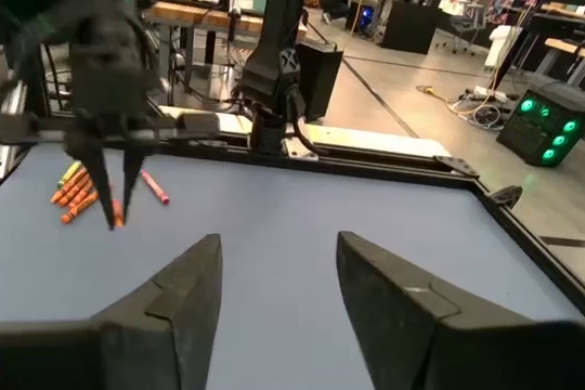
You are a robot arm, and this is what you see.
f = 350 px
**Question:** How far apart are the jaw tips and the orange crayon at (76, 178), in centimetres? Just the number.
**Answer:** 42.2

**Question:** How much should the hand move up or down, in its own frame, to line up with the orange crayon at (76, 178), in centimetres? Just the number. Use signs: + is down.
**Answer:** 8.8

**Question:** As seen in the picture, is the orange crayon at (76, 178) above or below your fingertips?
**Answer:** above

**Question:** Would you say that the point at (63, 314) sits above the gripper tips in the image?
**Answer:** no

